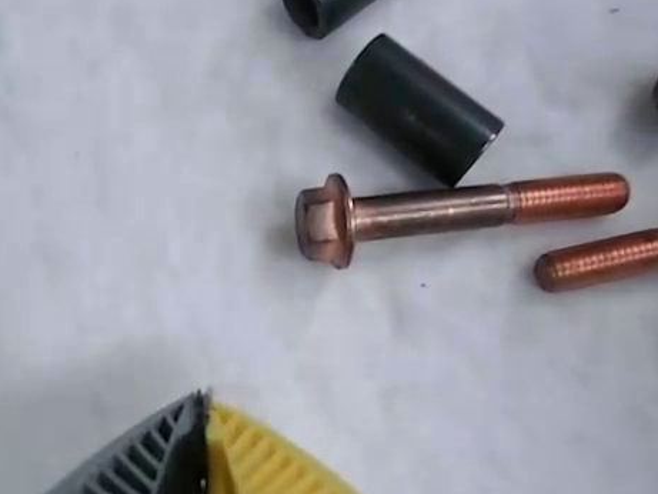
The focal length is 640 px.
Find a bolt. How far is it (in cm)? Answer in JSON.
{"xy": [448, 212], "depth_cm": 13.9}
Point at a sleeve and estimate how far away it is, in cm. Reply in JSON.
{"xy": [420, 89], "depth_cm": 14.0}
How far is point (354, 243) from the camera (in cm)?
13.7
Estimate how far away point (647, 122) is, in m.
0.153
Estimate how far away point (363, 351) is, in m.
0.146
